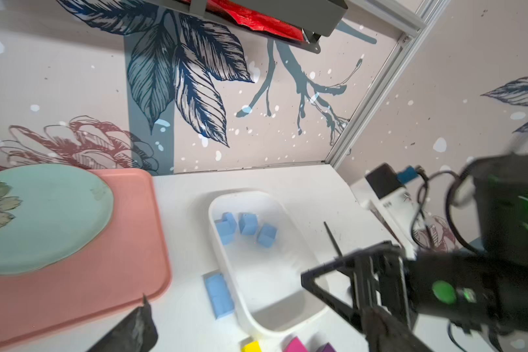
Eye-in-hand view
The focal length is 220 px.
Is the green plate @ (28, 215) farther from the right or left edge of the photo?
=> right
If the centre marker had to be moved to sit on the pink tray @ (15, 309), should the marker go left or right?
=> left
